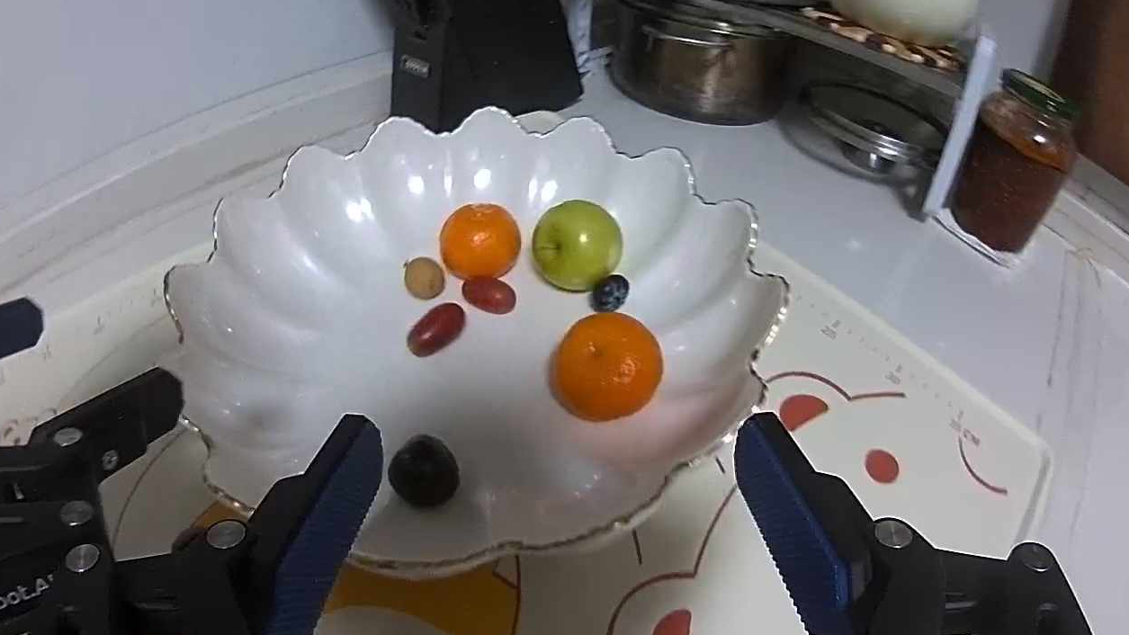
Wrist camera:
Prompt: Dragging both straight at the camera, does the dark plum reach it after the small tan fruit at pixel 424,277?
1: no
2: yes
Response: 1: no

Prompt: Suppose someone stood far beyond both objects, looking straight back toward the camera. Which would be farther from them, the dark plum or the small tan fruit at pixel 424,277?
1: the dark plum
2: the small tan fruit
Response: 1: the dark plum

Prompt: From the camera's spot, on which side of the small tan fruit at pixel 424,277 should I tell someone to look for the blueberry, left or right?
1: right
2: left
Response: 1: right

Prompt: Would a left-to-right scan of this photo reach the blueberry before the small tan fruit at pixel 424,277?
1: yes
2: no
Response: 2: no

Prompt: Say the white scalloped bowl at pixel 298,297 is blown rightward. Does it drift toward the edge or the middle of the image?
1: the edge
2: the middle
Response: 2: the middle

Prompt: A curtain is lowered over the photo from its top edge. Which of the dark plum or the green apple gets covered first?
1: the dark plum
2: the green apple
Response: 2: the green apple

